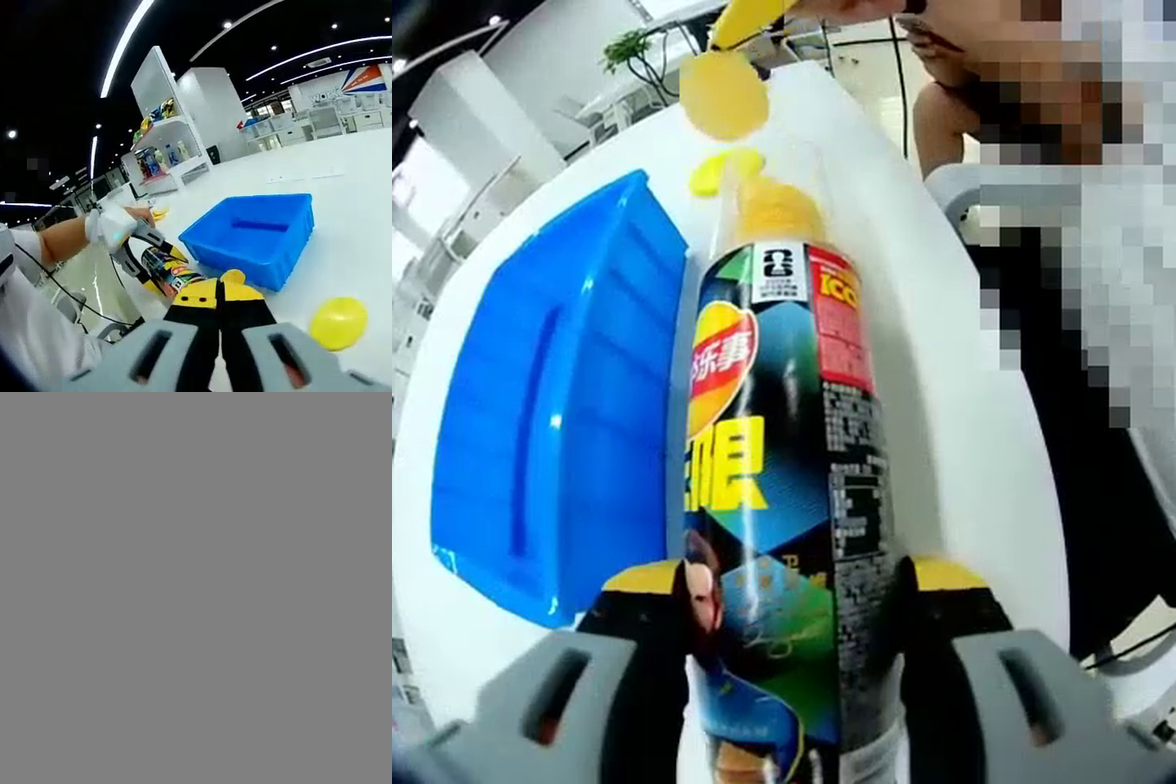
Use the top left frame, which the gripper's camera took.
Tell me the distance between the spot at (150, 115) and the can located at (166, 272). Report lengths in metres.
1.281 metres.

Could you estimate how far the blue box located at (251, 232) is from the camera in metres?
0.371 metres.

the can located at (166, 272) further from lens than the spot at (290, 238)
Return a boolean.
True

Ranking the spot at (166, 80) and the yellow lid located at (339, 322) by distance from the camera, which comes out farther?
The spot at (166, 80).

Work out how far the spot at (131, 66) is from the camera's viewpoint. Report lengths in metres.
2.218 metres.

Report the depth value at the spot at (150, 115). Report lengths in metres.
1.242 metres.

